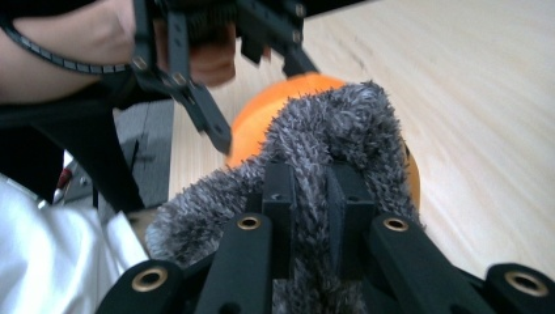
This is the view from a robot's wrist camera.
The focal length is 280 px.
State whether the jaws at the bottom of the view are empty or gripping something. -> Gripping something
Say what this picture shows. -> A black gripper pinches a fuzzy grey item in front of a rounded orange object, with a hand and another black gripper nearby.
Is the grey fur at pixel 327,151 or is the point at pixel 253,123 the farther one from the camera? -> The point at pixel 253,123.
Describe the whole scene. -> In the foreground, black jaws hold fuzzy dark grey material, with a rounded orange object partly hidden behind it. A hand and a second black gripper are at the upper left, and a pale wooden surface fills the right side. White fabric is visible at the lower left, beside a grey floor.
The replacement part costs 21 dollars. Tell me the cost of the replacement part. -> 21 dollars
